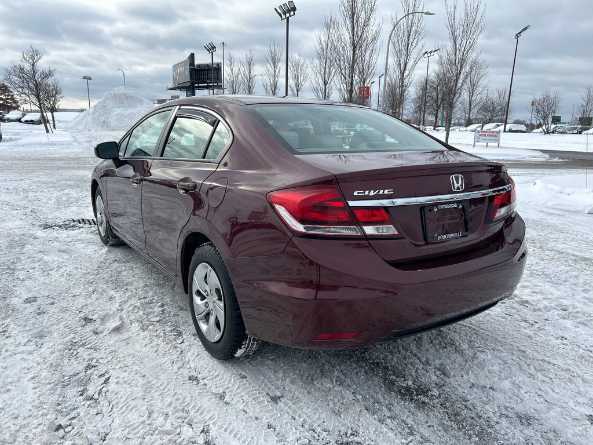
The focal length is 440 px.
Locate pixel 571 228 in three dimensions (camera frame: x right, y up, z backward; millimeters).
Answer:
(3877, -77, -6141)

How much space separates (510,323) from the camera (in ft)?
10.5

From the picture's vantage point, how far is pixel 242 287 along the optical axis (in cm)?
227

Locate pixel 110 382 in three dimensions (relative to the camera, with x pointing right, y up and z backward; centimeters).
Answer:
(-104, -89, -244)

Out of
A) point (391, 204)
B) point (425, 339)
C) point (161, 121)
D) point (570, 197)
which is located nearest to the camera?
point (391, 204)

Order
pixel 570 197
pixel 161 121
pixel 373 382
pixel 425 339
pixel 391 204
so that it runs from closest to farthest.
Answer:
1. pixel 391 204
2. pixel 373 382
3. pixel 425 339
4. pixel 161 121
5. pixel 570 197

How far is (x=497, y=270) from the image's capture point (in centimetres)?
237

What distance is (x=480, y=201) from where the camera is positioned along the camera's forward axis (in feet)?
7.70

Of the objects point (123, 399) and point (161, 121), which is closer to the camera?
point (123, 399)

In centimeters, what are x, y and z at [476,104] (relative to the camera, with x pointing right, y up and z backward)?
(1852, 1210, -4478)

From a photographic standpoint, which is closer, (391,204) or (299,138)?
(391,204)

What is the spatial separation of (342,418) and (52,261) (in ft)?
11.4

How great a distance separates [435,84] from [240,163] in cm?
3352

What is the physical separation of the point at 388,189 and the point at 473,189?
22.3 inches

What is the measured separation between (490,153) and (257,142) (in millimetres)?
25149

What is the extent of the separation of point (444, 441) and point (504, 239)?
1142 mm

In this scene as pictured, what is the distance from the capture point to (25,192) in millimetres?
8211

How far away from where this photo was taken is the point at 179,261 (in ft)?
9.68

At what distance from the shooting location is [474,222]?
2.33 m

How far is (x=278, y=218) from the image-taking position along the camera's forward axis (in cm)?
207

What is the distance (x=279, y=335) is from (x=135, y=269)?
248cm

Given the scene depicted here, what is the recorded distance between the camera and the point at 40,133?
101ft

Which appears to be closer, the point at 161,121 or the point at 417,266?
the point at 417,266
